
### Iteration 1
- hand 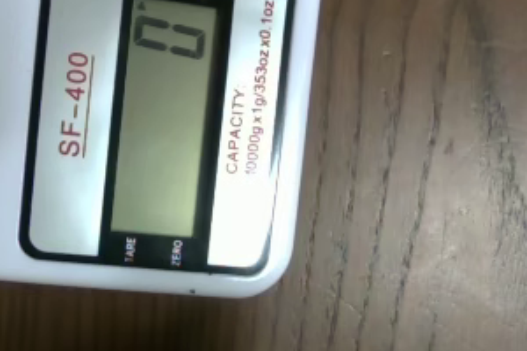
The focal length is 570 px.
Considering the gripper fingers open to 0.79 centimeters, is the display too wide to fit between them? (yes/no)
Yes.
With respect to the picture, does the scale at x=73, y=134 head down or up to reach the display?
Up.
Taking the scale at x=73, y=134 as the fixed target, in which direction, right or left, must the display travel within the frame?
Left.

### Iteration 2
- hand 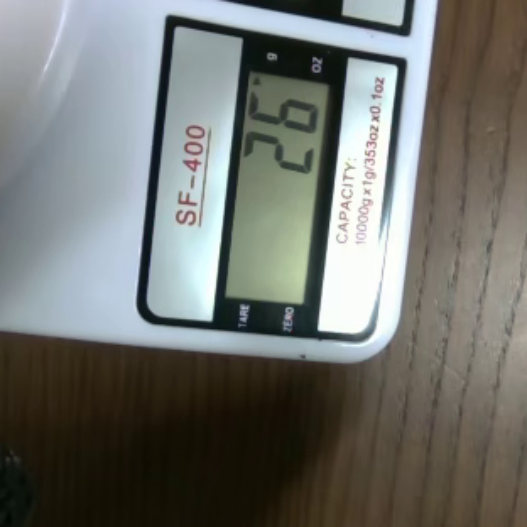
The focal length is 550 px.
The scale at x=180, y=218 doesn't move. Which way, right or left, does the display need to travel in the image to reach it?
Left.
